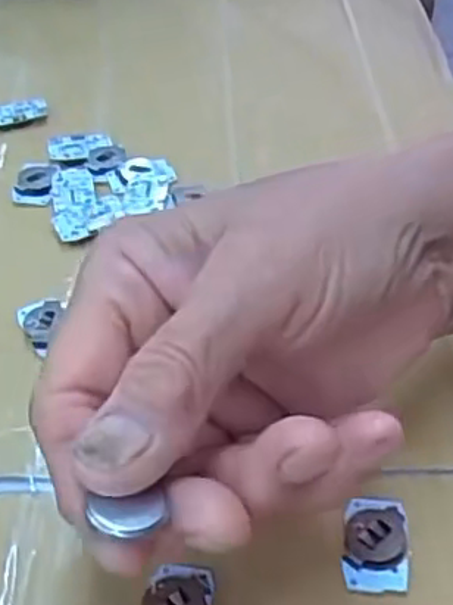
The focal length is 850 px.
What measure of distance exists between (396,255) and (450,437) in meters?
0.086

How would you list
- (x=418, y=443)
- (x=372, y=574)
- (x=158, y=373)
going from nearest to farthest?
(x=158, y=373) → (x=372, y=574) → (x=418, y=443)

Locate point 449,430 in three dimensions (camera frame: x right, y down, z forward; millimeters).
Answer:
(72, 41, 281)

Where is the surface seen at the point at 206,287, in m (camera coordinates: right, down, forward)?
(-0.005, -0.004, 0.205)

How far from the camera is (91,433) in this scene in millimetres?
194

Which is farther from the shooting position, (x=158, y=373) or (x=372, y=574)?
(x=372, y=574)

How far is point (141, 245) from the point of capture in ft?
0.716

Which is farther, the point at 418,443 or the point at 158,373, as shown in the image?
the point at 418,443

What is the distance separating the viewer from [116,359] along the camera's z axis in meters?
0.212

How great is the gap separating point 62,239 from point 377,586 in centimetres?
18.4

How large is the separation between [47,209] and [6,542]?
0.156 m

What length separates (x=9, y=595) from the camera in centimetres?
23.4

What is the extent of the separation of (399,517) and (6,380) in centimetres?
13.8

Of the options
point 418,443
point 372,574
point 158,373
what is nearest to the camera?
point 158,373

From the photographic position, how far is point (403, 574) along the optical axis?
24.2 cm

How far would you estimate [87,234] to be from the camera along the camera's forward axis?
0.344 m

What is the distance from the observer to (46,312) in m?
0.309

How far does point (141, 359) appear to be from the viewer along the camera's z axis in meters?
0.197

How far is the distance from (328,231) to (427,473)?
3.80 inches

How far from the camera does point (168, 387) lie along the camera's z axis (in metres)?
0.193

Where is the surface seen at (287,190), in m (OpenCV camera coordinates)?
(0.016, -0.029, 0.224)

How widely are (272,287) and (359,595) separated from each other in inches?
3.81
